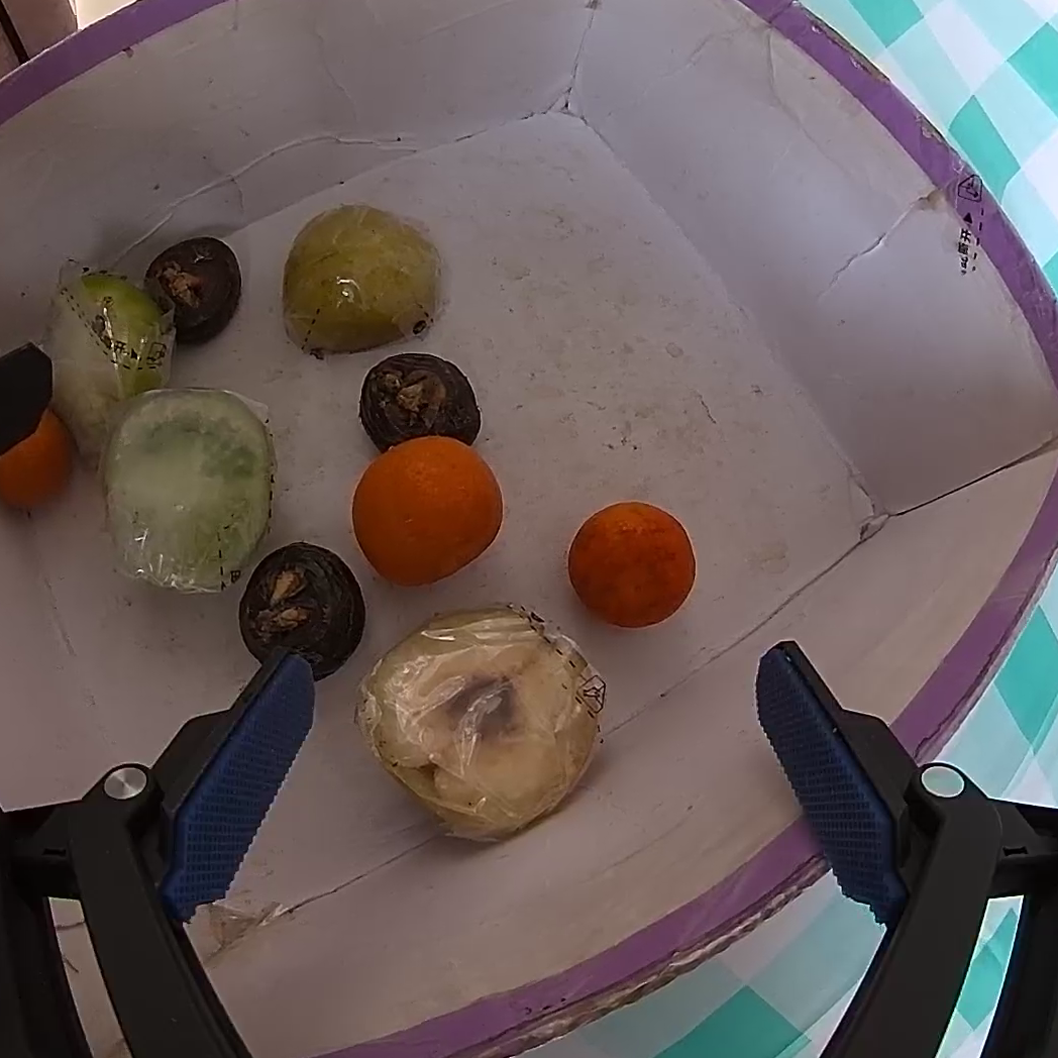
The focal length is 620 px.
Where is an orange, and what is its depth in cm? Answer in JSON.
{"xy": [424, 510], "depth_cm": 16.6}
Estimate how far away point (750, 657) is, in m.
0.187
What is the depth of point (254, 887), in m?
0.158
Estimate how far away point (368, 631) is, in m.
0.190
